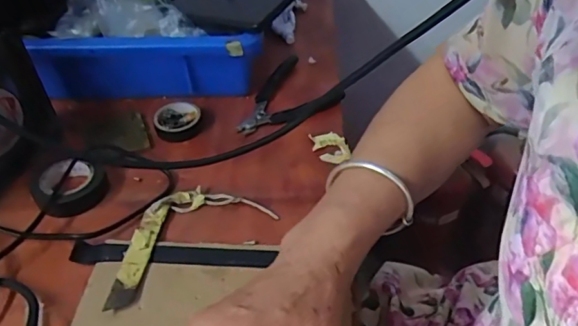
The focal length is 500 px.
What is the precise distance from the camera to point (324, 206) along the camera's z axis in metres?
0.316

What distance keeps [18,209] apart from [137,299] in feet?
0.519

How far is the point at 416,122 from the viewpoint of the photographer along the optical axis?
0.342 metres

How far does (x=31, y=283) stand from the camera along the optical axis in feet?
1.240

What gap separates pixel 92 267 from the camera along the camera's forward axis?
0.380 meters

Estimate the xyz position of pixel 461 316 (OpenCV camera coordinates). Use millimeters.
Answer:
(139, 123, 397)

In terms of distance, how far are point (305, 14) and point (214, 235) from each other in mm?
383

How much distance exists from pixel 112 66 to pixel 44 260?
0.667 feet

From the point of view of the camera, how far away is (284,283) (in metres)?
0.253

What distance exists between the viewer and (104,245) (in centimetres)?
39.7

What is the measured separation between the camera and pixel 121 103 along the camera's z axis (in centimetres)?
53.4

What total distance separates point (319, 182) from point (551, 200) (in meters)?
0.262

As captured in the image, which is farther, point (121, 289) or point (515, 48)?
point (121, 289)

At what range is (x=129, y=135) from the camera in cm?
49.4

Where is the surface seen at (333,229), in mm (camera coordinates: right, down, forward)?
(26, 39, 292)

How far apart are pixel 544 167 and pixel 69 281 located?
0.335 metres

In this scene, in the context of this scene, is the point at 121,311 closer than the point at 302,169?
Yes

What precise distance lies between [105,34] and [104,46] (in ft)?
0.078

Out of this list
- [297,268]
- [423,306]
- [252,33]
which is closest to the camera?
[297,268]

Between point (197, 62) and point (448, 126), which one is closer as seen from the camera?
point (448, 126)

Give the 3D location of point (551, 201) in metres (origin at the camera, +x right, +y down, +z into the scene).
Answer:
(0.098, 0.014, 0.186)

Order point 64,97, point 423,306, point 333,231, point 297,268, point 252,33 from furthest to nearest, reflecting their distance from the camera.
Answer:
1. point 64,97
2. point 252,33
3. point 423,306
4. point 333,231
5. point 297,268

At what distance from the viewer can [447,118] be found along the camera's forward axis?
35.5 centimetres
